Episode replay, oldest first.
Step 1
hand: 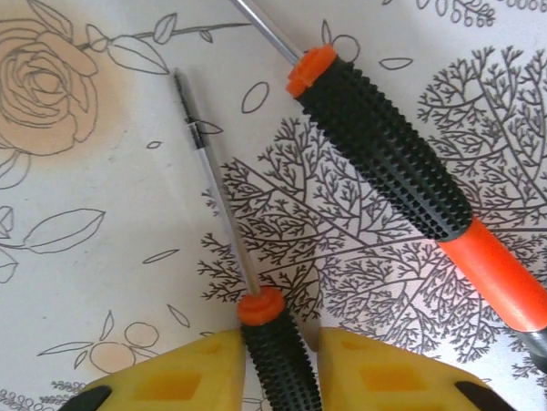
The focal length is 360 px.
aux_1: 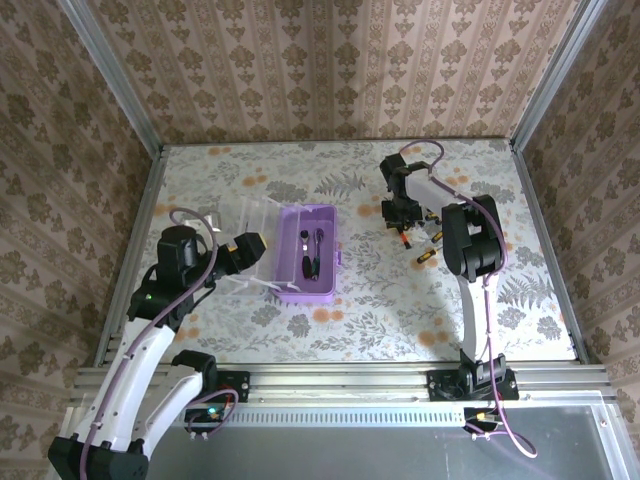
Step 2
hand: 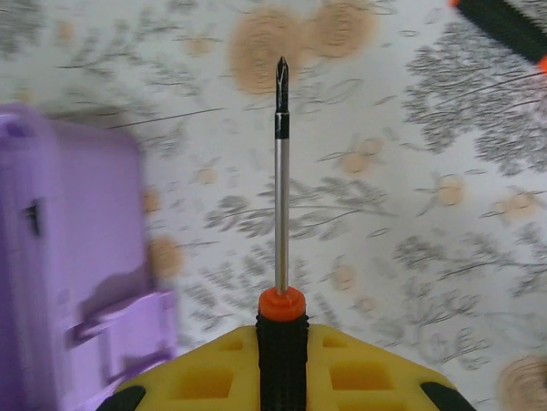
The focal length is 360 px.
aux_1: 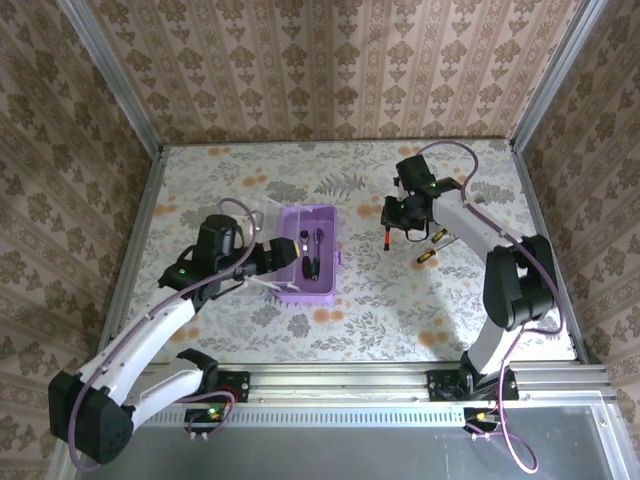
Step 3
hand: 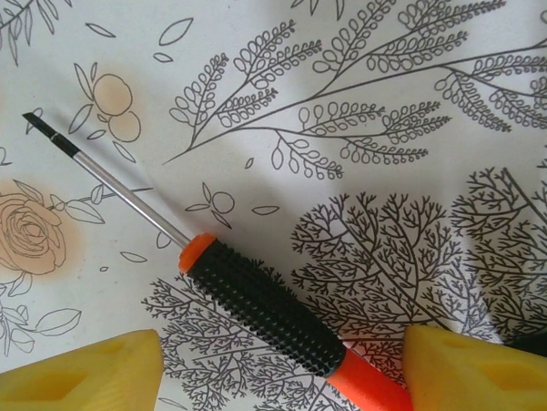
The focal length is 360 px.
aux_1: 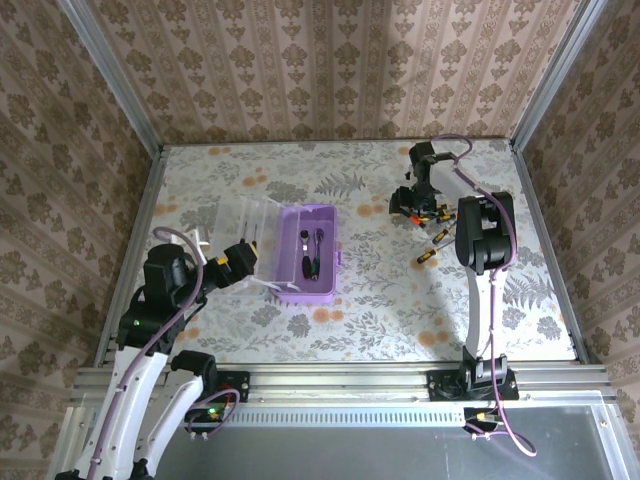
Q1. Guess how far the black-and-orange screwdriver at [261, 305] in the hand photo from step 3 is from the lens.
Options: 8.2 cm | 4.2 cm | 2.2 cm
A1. 8.2 cm

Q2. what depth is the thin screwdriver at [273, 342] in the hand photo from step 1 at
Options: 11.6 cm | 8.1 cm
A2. 8.1 cm

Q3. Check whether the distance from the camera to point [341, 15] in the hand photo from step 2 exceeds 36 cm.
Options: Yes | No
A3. No

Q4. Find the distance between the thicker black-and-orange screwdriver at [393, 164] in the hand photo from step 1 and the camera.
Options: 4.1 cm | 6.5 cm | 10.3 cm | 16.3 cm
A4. 6.5 cm

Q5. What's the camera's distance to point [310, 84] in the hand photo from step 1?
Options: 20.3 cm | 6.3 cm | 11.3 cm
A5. 6.3 cm

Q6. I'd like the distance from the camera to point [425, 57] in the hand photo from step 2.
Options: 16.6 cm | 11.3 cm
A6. 16.6 cm

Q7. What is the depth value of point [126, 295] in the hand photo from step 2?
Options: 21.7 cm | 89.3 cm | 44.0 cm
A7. 21.7 cm

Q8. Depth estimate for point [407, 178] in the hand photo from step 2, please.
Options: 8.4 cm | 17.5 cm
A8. 17.5 cm

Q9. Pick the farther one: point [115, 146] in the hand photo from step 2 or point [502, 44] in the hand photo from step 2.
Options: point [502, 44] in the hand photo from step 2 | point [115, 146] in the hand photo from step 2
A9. point [115, 146] in the hand photo from step 2

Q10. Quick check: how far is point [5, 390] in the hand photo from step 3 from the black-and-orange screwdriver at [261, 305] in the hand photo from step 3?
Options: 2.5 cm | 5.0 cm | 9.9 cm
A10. 5.0 cm

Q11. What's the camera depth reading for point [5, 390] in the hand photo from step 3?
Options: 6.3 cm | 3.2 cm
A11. 6.3 cm

